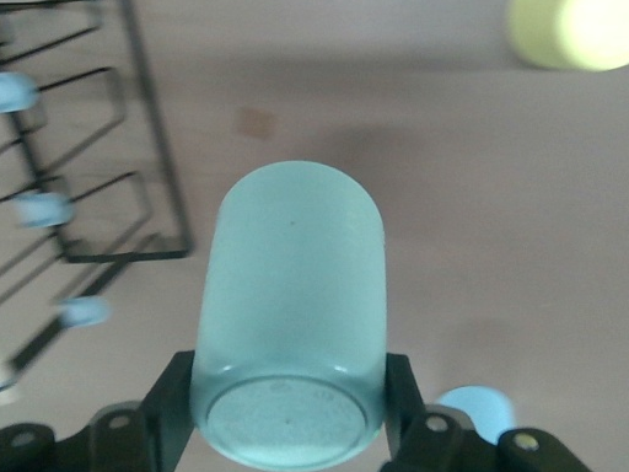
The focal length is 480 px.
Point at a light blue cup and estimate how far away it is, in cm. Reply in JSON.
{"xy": [289, 370], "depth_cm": 12.4}
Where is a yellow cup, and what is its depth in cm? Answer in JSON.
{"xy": [586, 11], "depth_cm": 25.5}
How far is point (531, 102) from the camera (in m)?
0.359
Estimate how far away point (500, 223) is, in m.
0.401
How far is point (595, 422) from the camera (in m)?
0.476
